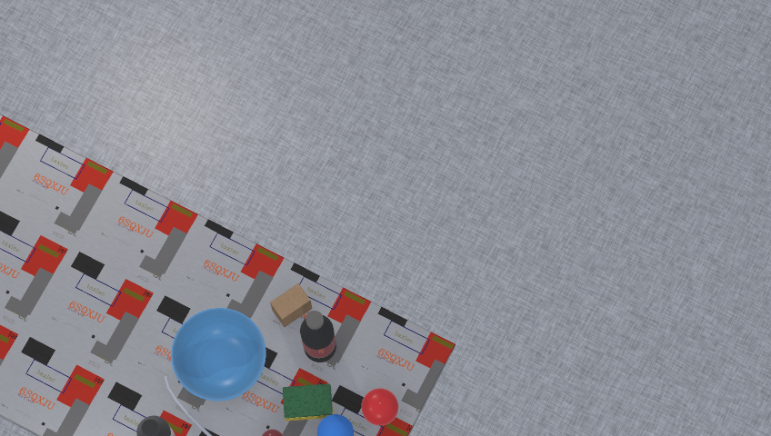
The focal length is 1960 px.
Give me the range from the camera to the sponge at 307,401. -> approx. 356 cm
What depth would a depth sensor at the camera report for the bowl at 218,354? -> approx. 362 cm
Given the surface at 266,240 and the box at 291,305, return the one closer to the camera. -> the box at 291,305
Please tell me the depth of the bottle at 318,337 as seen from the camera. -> approx. 346 cm
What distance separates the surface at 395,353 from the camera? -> approx. 362 cm
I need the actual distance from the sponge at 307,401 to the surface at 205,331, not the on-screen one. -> approx. 23 cm
